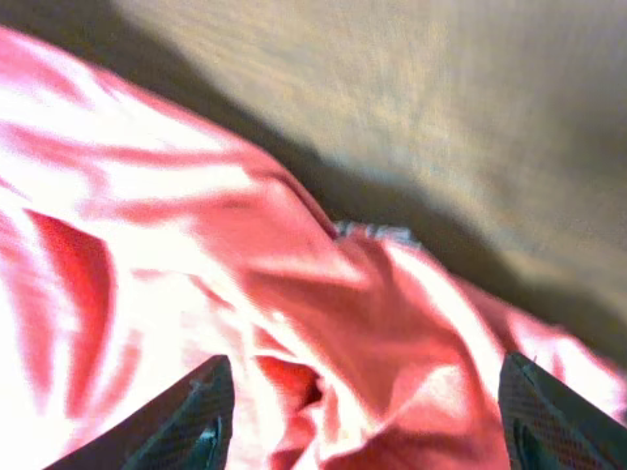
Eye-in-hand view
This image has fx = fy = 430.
Q1. Please say if the grey garment @ (554, 131) is on the left or right of the tool.
A1. Right.

Q2. I'm the arm. In my wrist camera, how far is the grey garment @ (554, 131) above or below where I'm pointing?
A2. Shift 3.1 cm up to line up.

Q3. Ignoring left-right and up-down, how far ahead of the fingers along the approach axis is the grey garment @ (554, 131)?
A3. Approximately 13.6 cm.

